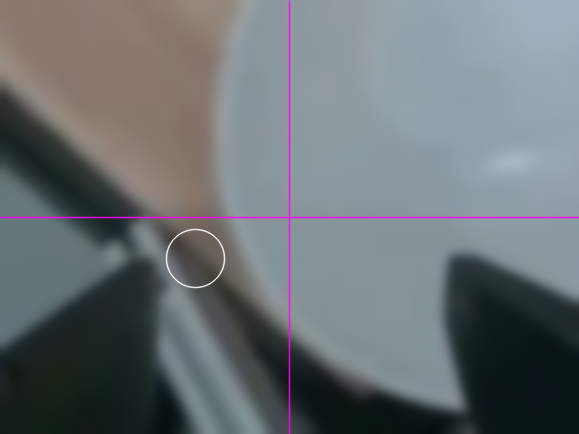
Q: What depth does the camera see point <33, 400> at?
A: Approx. 2.5 inches
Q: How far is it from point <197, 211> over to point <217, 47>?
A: Approx. 2.2 inches
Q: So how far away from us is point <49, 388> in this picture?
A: Approx. 2.6 inches
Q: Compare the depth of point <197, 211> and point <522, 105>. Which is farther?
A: Point <197, 211>
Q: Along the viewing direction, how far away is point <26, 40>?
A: Approx. 8.0 inches
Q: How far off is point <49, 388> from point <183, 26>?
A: Approx. 6.2 inches
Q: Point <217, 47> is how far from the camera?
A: Approx. 8.3 inches
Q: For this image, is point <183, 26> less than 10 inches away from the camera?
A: Yes
